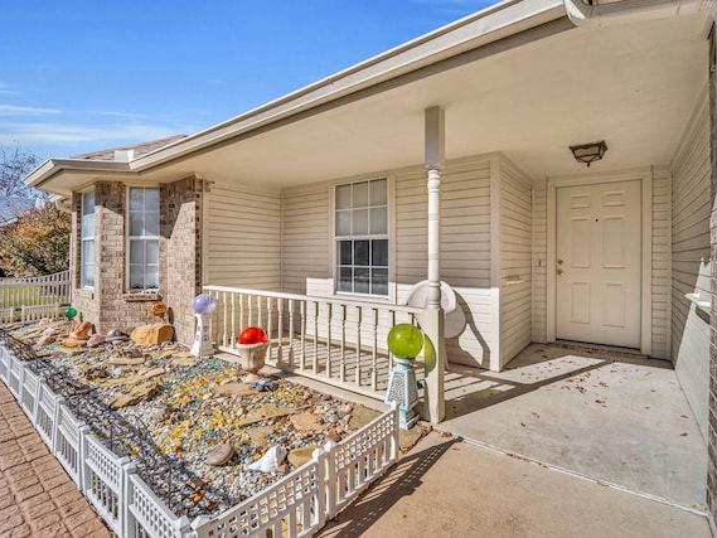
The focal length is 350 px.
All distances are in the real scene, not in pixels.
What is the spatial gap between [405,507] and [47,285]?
9.02 m

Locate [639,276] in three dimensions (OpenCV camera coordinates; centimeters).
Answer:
(382, 10, 459)

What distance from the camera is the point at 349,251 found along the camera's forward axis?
218 inches

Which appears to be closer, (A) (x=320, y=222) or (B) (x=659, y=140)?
(B) (x=659, y=140)

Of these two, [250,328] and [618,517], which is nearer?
[618,517]

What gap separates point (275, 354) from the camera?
16.0 feet

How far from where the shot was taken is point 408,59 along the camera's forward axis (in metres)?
2.25

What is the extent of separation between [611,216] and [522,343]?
219 centimetres

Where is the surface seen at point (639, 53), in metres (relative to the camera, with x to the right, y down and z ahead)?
(1.67, -1.28, 2.01)

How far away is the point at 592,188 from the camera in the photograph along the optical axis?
494cm

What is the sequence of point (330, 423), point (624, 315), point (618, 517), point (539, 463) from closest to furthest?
point (618, 517) → point (539, 463) → point (330, 423) → point (624, 315)

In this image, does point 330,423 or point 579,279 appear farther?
point 579,279

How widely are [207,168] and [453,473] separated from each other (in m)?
4.71

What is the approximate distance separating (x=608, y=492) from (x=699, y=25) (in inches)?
103

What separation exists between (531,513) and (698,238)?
2.75m

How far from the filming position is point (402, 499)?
197cm

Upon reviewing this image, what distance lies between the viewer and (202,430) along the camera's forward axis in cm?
280

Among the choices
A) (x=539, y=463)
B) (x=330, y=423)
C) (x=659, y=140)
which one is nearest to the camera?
(x=539, y=463)

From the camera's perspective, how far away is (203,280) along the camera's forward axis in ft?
17.2

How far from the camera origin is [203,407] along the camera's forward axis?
322 centimetres

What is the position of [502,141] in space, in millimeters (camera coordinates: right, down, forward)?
(1551, -1372, 3683)

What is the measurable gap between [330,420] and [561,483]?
1.71 metres

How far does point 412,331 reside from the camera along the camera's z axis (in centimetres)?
283
